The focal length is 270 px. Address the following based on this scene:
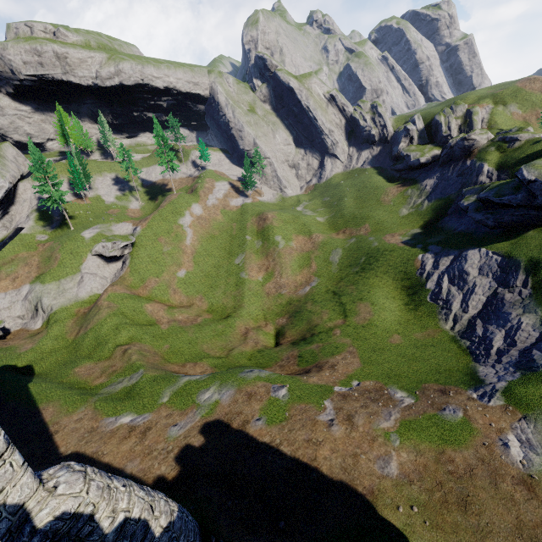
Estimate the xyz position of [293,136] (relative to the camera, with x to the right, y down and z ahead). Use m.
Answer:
(6.62, -39.59, 79.94)

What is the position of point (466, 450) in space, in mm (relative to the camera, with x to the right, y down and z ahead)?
(12538, 11559, 17406)

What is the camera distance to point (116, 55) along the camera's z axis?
6800 centimetres

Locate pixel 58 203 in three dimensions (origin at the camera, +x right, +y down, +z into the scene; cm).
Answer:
(-4060, -1283, 5166)

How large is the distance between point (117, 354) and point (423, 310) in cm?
3994

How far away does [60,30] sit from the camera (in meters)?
66.8

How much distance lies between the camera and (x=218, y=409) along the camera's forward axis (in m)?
23.5

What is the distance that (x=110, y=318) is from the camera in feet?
128

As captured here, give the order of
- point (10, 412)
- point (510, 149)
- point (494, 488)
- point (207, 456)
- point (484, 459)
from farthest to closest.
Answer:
point (510, 149) > point (10, 412) > point (207, 456) > point (484, 459) > point (494, 488)

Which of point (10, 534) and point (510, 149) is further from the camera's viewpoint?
point (510, 149)

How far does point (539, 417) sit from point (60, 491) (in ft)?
89.8

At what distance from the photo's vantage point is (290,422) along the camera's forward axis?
70.1ft

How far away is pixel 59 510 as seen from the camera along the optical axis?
8.50m

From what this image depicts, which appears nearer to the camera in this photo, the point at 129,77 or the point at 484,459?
the point at 484,459

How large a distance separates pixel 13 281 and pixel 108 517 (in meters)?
52.6

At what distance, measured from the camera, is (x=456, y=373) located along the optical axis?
25.9 m

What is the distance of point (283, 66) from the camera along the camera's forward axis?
79.8 meters

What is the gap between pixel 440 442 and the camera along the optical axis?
18266mm

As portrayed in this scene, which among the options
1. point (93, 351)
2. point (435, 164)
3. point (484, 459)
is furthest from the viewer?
point (435, 164)

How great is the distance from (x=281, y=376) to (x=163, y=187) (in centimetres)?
6148

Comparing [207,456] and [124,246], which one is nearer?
[207,456]

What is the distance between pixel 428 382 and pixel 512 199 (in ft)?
86.1

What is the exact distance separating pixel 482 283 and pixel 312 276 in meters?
24.5
